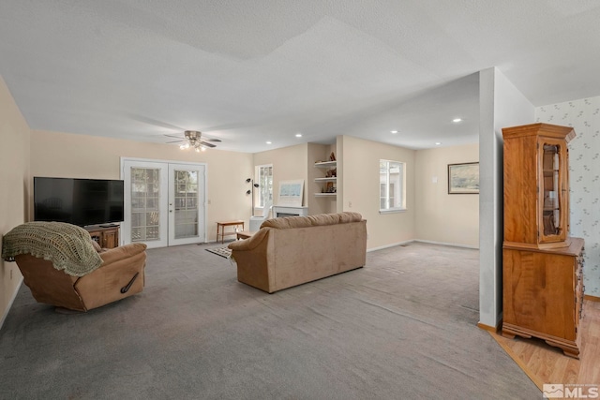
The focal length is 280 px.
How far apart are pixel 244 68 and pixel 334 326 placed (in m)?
2.58

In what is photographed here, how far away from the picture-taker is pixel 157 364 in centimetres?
207

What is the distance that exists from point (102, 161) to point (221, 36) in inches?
202

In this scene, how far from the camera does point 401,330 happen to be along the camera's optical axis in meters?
2.61

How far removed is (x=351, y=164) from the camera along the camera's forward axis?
19.0 feet

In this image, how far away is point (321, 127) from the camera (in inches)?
198

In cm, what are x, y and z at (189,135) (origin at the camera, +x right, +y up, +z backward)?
(-202, 119, -516)

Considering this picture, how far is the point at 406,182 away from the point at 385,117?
3.38m

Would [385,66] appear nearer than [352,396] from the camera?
No

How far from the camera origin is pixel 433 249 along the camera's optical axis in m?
6.41

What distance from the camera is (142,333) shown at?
2.54 metres

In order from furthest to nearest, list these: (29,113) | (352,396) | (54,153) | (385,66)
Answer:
(54,153) → (29,113) → (385,66) → (352,396)

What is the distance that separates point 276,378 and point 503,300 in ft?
6.93

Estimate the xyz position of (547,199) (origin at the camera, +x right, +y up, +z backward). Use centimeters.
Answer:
(225, 1, -256)

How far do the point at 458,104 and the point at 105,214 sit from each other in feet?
20.6

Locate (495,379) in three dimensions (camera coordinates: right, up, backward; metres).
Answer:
(1.32, -1.22, -1.91)

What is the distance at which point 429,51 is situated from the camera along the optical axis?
2322 mm

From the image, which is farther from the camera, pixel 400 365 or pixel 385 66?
pixel 385 66

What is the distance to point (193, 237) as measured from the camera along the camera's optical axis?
7.14 meters

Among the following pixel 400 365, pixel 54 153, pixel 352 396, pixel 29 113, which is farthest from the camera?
pixel 54 153

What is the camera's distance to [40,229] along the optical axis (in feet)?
8.94

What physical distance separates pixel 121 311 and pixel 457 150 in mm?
7248

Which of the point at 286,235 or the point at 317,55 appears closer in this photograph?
the point at 317,55
